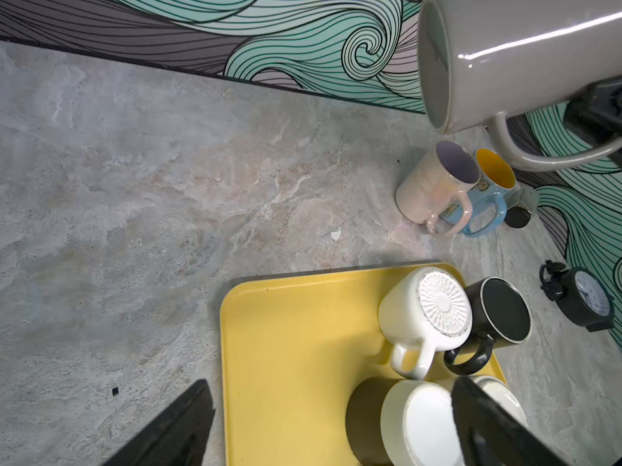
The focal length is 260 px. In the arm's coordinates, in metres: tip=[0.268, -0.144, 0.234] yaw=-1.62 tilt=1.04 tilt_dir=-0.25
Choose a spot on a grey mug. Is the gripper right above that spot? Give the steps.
Grey mug: pixel (548, 80)
Going straight down, the gripper lands at: (260, 402)
Error right in the picture ≈ 0.106 m
Error up in the picture ≈ 0.139 m
Picture right, in the arm's axes = (cos(yaw), sin(yaw)) = (cos(-1.62), sin(-1.62)) = (-0.049, -0.999)
Picture up, in the arm's axes = (-sin(yaw), cos(yaw)) = (0.999, -0.049)
Move = error right × picture right + error up × picture up = 0.106 × (-0.049, -0.999) + 0.139 × (0.999, -0.049) = (0.134, -0.113) m
Target = tip + move = (0.268, -0.144) + (0.134, -0.113) = (0.402, -0.257) m
Length of the move = √(0.134² + (-0.113)²) = 0.175 m
Lined up (within 0.02 m)? 0.175 ≥ 0.02, so no
